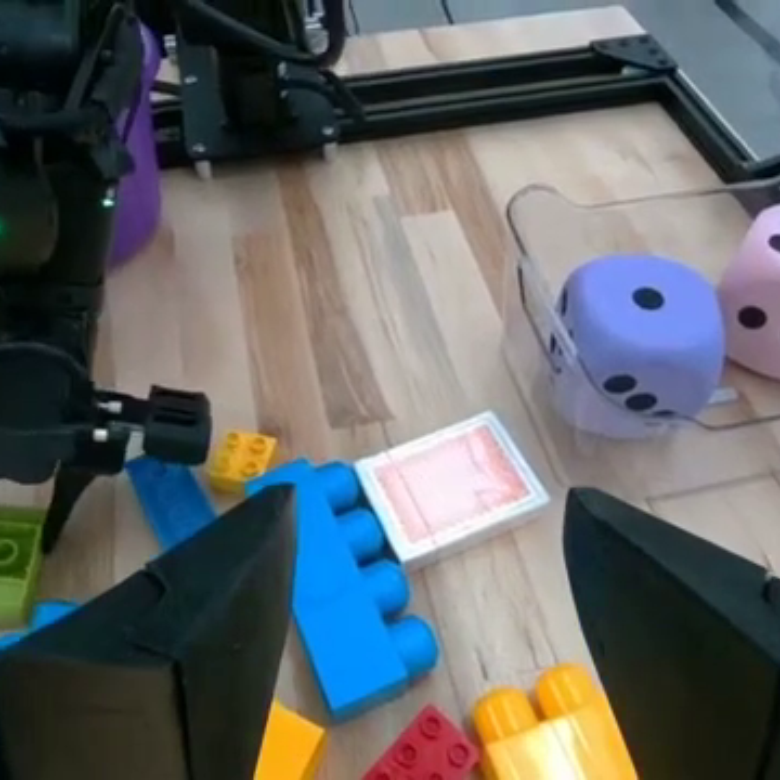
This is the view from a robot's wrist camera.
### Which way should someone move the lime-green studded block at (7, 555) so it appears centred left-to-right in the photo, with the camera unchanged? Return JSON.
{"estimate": "right"}

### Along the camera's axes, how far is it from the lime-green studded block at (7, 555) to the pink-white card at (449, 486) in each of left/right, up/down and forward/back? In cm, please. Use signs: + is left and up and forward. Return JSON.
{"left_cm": -23.6, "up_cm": 3.5, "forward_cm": 1.9}

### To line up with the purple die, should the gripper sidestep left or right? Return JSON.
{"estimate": "right"}

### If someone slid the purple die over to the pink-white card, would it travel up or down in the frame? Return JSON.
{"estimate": "down"}

